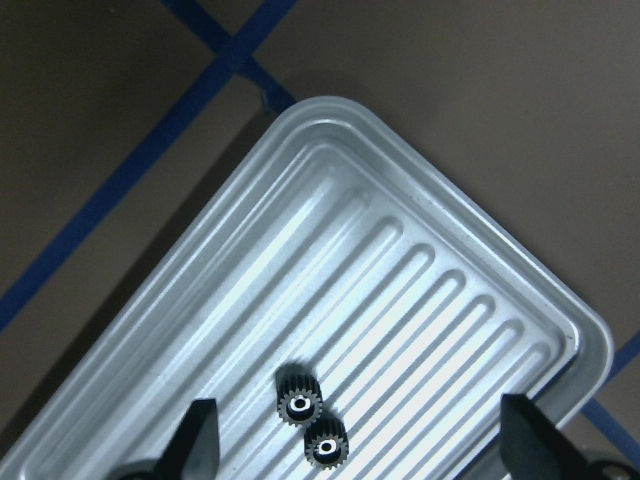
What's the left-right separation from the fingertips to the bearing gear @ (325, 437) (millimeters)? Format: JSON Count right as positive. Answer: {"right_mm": -10}
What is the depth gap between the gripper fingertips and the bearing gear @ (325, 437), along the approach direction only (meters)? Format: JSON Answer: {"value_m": 0.058}
